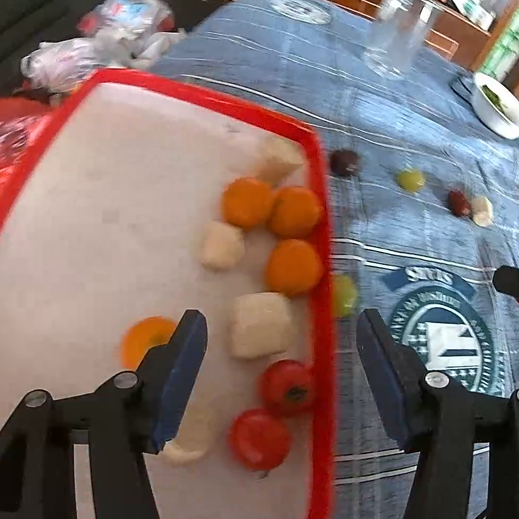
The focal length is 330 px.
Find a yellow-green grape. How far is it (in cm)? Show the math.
Pixel: (345, 292)
Endpoints: (344, 275), (346, 316)
Apparent span = √((346 - 344)² + (316 - 275)²) = 41 px
Physical span ≈ 2.7 cm
Distance from the camera = focal length · physical span / apparent span = 330 · 2.7 / 41 = 21.7 cm
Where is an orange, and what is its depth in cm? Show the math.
Pixel: (292, 273)
Endpoints: (269, 259), (320, 276)
Apparent span = √((320 - 269)² + (276 - 259)²) = 54 px
Physical span ≈ 3.2 cm
Distance from the camera = focal length · physical span / apparent span = 330 · 3.2 / 54 = 19.6 cm
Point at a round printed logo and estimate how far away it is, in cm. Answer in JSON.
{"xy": [434, 320], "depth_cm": 23.2}
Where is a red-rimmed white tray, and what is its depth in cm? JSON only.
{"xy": [86, 246], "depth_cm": 17.0}
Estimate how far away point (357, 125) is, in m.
0.346
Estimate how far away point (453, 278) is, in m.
0.262
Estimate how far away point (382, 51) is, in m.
0.423
